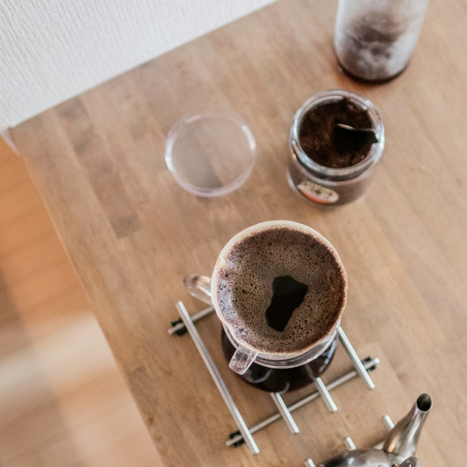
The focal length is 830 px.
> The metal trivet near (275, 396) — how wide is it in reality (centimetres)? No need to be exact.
Roughly 14 centimetres
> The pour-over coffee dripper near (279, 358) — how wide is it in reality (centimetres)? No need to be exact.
Roughly 11 centimetres
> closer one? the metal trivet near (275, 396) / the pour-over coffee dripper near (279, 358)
The pour-over coffee dripper
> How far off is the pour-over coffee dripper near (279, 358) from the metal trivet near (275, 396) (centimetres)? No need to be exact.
Roughly 12 centimetres
